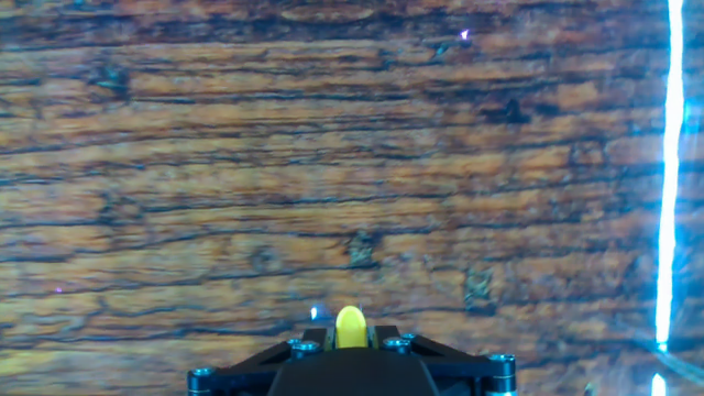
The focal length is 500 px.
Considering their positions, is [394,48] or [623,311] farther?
[623,311]

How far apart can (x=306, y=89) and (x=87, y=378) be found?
227 mm

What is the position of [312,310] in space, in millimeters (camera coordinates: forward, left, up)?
(313, 27, -67)

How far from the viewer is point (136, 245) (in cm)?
30.4

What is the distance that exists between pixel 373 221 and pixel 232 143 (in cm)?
9.7

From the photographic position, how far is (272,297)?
31.1cm

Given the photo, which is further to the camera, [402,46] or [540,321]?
[540,321]

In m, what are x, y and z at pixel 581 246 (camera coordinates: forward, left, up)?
(0.312, -0.141, -0.026)

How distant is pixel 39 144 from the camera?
0.967ft

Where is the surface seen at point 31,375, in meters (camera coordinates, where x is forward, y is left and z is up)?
(0.312, 0.205, -0.107)

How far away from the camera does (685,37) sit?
29.9 centimetres

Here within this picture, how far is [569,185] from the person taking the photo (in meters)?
0.307

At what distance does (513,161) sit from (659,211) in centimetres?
9.9

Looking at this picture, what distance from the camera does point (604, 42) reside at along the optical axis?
298 mm

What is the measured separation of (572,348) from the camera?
320mm

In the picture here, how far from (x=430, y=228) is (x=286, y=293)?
99mm

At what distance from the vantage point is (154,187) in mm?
300

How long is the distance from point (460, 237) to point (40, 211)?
25.6cm

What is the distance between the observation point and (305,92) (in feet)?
0.968

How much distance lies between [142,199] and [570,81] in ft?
0.876
